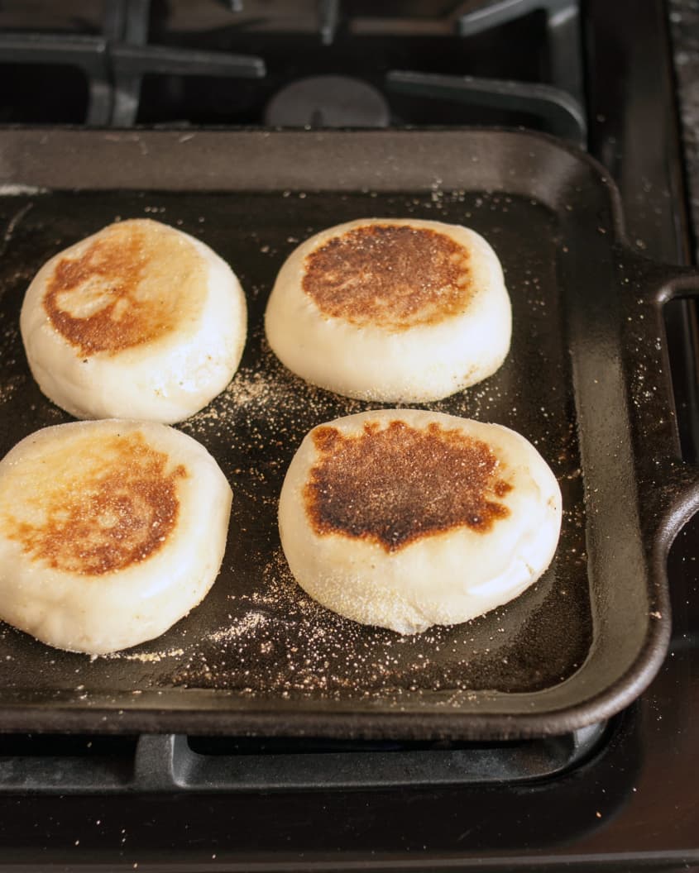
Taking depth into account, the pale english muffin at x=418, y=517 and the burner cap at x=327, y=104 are 249 mm apart.
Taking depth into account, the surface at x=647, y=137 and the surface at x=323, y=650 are 288 mm apart.
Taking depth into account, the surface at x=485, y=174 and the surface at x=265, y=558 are 194 mm apart.
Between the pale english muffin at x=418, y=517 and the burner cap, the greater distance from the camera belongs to the burner cap.
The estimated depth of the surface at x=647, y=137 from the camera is 628 mm.
